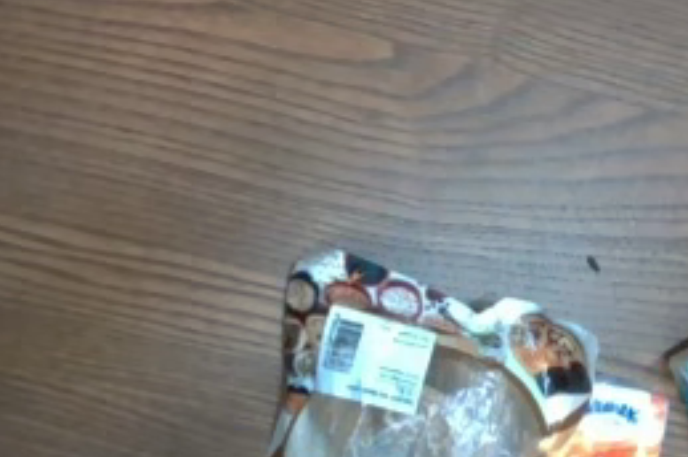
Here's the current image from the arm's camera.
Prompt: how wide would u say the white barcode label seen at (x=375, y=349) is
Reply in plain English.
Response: Width-wise, the white barcode label seen at (x=375, y=349) comes in at 4.6 centimeters.

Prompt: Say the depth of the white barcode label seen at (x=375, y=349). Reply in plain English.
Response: In this image, the depth of the white barcode label seen at (x=375, y=349) is roughly 37.9 centimeters.

